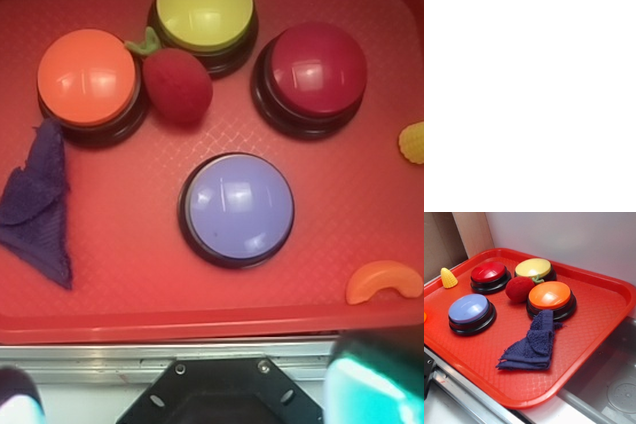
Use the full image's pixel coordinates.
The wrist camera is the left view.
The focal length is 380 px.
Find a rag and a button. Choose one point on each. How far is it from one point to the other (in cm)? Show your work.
Rag: at (38, 208), depth ≈ 27.2 cm
Button: at (237, 203), depth ≈ 25.9 cm
Gap across the image ≈ 14.3 cm
Depth gap = 27.2 - 25.9 = 1.3 cm
Distance = √(gap across the image² + depth gap²) = √(14.3² + 1.3²) = 14.4 cm
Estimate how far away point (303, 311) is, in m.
0.281
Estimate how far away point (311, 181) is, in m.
0.292
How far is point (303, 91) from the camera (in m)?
0.261
